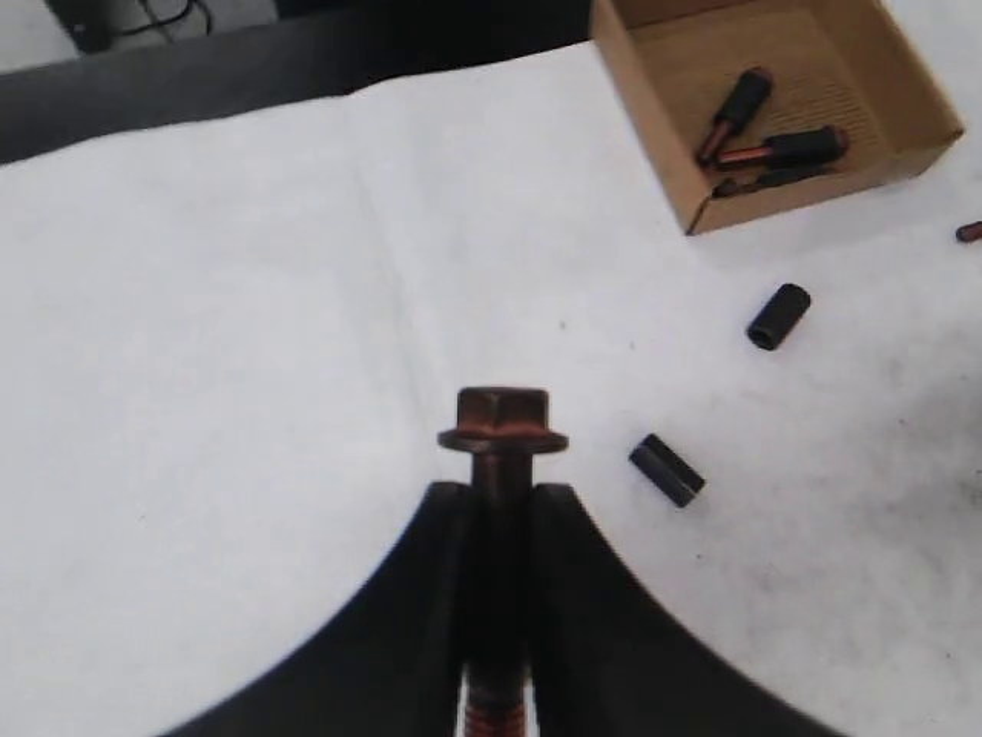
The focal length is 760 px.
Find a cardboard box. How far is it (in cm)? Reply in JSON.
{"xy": [767, 46], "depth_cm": 47.2}
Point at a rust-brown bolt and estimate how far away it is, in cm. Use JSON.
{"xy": [502, 432], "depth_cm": 11.7}
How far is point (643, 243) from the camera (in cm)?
41.9
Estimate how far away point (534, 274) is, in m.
0.41
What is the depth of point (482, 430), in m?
0.12
